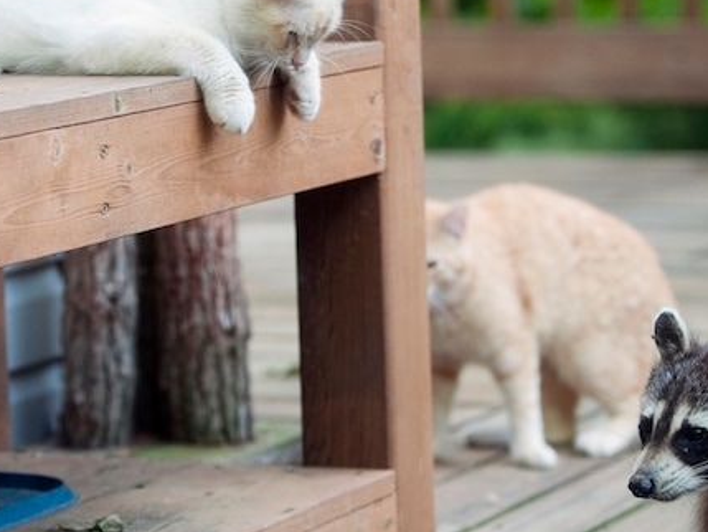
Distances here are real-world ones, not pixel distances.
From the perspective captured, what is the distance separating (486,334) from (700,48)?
3991mm

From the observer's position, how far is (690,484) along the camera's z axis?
276 centimetres

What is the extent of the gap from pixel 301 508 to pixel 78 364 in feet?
4.02

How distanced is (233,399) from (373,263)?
112 cm

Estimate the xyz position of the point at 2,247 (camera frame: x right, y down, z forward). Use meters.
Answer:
(-0.43, -0.02, 2.54)

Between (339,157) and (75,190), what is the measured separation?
25.3 inches

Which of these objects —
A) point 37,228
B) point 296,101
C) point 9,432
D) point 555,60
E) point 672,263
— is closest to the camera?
point 37,228

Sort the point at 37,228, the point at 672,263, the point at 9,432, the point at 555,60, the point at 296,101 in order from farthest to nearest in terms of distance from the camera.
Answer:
the point at 555,60 → the point at 672,263 → the point at 9,432 → the point at 296,101 → the point at 37,228

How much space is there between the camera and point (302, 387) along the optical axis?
3.48 m

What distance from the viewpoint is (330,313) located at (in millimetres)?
3388

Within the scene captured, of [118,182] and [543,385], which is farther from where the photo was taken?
[543,385]

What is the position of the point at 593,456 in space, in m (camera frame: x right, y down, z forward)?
(0.50, 0.40, 4.34)

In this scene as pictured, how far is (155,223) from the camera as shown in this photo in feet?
9.22

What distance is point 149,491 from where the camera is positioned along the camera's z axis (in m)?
3.34

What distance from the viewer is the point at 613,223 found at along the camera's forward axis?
448 centimetres

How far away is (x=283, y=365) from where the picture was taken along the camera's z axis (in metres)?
5.20

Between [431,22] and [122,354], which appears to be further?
[431,22]

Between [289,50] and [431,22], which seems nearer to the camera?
[289,50]

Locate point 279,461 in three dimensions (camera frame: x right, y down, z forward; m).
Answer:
(-0.15, 0.40, 4.21)

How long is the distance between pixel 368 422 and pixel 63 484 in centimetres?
50

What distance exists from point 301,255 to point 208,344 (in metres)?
0.98

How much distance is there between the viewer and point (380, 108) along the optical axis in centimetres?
331

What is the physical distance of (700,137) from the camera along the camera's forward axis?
38.9 feet
